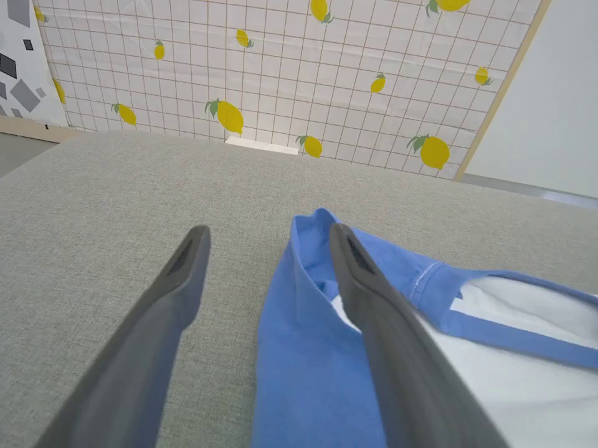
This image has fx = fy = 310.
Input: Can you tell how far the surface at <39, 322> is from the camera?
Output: approximately 16.1 cm
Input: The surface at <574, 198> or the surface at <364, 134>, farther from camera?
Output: the surface at <574, 198>
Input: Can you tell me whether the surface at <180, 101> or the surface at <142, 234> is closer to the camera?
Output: the surface at <142, 234>
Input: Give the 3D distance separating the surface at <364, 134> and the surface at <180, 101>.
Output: approximately 53.3 cm
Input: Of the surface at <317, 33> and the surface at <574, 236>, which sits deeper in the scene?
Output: the surface at <317, 33>
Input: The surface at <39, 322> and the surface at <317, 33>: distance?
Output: approximately 77.8 cm
